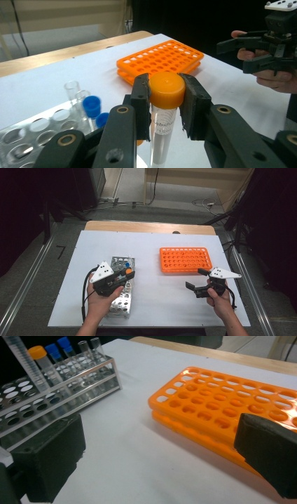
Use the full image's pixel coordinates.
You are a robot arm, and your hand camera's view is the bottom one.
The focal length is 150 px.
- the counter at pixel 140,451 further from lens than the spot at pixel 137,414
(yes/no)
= no
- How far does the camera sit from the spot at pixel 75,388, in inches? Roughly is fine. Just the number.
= 12
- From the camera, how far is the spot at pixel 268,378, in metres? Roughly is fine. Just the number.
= 0.30
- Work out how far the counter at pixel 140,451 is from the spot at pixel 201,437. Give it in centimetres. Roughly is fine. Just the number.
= 9
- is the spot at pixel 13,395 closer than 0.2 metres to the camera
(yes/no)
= no
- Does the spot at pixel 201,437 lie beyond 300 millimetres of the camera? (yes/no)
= no
